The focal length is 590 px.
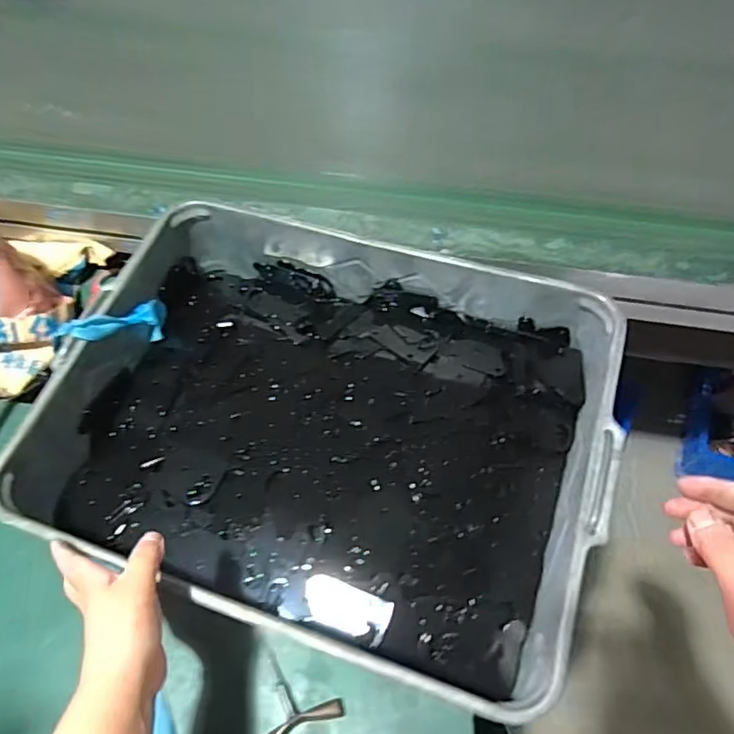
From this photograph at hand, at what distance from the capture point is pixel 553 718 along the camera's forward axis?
1.093 metres

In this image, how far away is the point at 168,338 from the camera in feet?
2.201

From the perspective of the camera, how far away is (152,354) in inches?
26.06

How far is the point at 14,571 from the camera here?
0.570m

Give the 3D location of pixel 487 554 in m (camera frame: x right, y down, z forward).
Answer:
(0.111, 0.174, 0.546)

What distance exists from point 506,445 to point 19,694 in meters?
0.520

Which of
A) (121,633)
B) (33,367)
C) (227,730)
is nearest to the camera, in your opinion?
(121,633)

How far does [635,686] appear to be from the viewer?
1100 mm

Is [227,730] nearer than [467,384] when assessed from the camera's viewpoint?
Yes

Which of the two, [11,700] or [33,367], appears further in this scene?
[33,367]

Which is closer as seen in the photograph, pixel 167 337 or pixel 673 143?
pixel 167 337

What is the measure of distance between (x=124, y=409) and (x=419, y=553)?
0.353 meters

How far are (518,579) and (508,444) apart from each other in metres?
0.132

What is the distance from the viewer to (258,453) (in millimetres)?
615

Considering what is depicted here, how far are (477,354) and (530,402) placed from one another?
0.270ft

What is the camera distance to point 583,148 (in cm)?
109.5

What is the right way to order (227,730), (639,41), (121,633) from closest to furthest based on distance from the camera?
(121,633) < (227,730) < (639,41)

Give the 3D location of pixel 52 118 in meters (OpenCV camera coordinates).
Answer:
(-0.443, -0.349, 0.818)

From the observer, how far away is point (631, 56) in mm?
1029

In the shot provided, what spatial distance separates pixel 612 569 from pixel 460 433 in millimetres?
766

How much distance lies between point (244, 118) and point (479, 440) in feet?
2.326

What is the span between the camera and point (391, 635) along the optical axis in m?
0.508

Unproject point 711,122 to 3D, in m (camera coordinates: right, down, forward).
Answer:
(0.561, -0.399, 1.030)
